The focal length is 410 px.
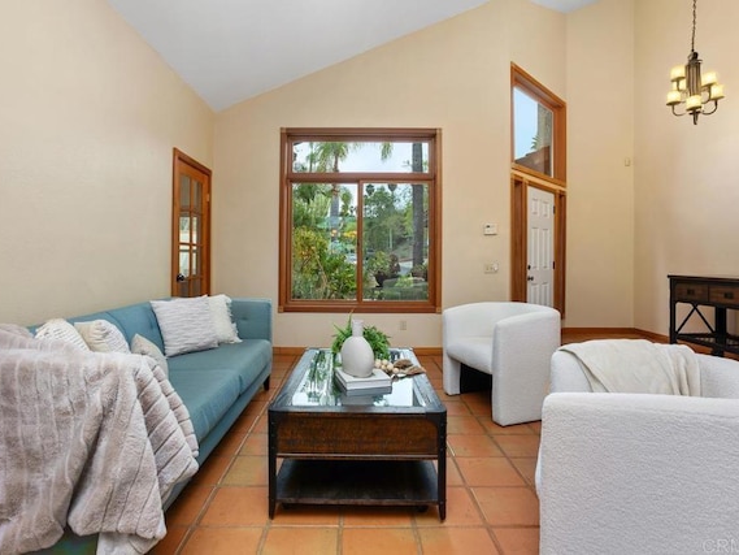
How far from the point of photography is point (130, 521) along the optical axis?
110 centimetres

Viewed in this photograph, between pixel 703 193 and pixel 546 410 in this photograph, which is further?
pixel 703 193

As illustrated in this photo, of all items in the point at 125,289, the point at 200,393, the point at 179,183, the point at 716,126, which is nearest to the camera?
the point at 200,393

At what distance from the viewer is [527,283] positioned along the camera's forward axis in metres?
5.19

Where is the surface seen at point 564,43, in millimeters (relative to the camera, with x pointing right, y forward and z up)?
(2668, 5688, 3213)

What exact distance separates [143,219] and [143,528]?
98.7 inches

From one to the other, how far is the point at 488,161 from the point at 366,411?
3656mm

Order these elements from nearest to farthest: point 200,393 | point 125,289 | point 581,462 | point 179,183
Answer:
1. point 581,462
2. point 200,393
3. point 125,289
4. point 179,183

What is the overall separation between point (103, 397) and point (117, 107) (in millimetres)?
2363

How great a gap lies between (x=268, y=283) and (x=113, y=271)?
1.97 m

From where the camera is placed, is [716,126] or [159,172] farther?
[716,126]

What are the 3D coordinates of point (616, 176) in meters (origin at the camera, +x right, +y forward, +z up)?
(3.45, 5.83, 1.42)

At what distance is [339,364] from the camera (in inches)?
93.2

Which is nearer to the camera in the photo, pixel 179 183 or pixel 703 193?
pixel 179 183

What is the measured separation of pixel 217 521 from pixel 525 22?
5846mm

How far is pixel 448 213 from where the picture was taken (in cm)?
455

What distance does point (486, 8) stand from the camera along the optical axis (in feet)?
15.0

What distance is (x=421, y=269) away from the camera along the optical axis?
4.71 metres

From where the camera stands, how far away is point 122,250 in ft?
9.11

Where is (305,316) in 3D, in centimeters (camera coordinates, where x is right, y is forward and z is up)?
(-73, 458, -44)

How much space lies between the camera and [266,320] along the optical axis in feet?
11.0

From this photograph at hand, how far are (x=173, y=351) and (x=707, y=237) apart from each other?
217 inches

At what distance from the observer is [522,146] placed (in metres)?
5.21
